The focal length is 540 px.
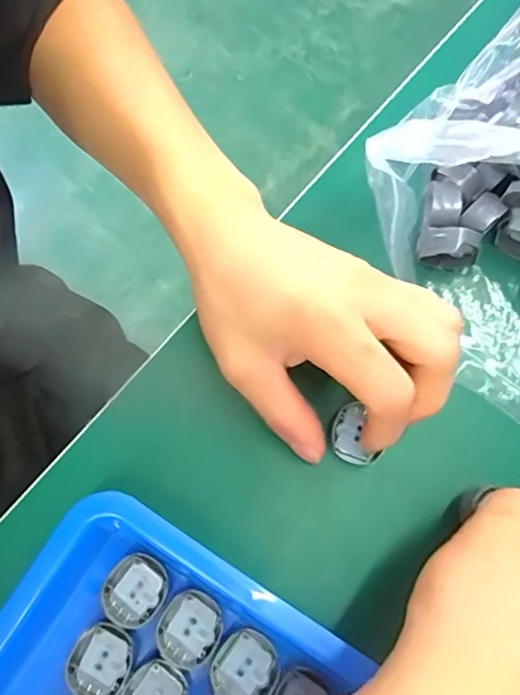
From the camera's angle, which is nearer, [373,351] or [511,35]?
[373,351]

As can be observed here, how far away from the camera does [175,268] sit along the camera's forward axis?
1072 mm

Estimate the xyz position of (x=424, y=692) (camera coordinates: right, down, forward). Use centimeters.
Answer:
(4.7, 9.9, 16.4)

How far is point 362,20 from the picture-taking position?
1275 millimetres

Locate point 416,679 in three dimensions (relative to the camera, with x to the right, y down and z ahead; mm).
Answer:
(46, 97, 168)

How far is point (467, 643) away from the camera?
17.0 cm

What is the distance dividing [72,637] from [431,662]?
0.145 m

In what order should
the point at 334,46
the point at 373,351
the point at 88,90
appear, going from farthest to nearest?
1. the point at 334,46
2. the point at 88,90
3. the point at 373,351

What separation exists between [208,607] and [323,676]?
0.052 meters

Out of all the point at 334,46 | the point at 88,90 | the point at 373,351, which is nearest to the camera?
the point at 373,351

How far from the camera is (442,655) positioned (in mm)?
170

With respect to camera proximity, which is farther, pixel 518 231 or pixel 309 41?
pixel 309 41

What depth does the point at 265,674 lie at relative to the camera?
224mm

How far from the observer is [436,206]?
28.2cm

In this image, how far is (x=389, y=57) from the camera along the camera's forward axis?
1.202 metres

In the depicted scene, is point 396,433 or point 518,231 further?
point 518,231

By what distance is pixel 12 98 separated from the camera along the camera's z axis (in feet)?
1.055

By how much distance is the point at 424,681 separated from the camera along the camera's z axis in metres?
0.166

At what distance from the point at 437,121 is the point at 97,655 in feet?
0.905

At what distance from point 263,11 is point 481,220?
1.303 metres

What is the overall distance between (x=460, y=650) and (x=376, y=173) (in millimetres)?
200

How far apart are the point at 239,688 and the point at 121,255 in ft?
3.241

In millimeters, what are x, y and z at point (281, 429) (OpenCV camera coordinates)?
(9, 36, 244)
